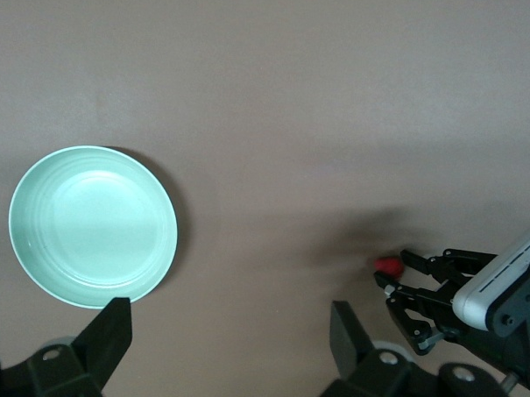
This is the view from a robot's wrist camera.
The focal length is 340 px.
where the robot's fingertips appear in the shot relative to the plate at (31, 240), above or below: Below.
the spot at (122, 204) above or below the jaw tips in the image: Above.
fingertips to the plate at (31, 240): 359 mm.
